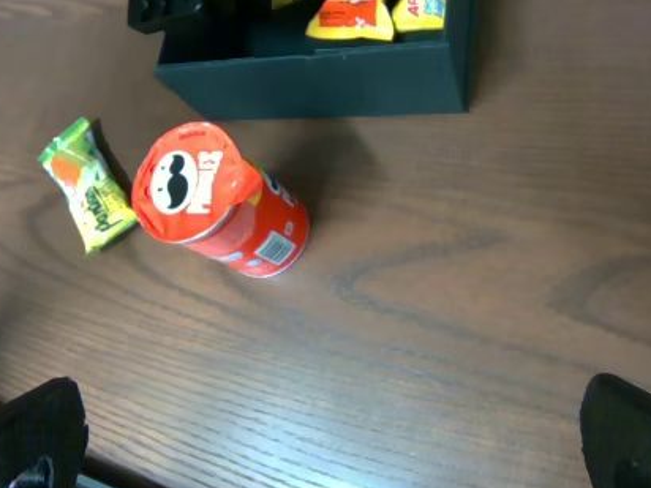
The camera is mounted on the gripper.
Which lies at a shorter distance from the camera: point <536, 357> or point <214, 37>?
Point <536, 357>.

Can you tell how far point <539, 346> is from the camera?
290mm.

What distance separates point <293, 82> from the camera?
329mm.

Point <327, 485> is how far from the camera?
310mm.

